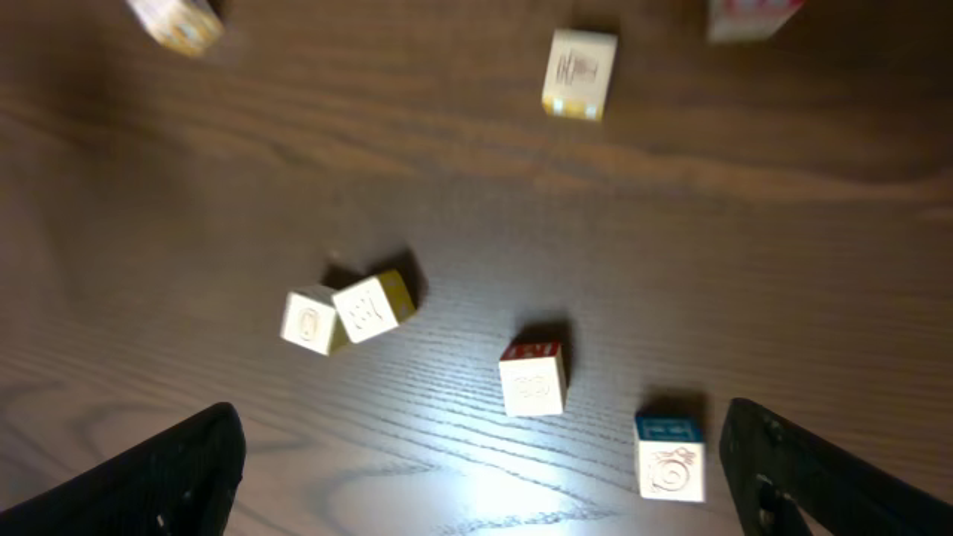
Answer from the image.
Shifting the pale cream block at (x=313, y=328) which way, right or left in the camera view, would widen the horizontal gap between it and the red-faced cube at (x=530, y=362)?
left

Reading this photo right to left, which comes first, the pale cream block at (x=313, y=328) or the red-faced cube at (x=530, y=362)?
the red-faced cube

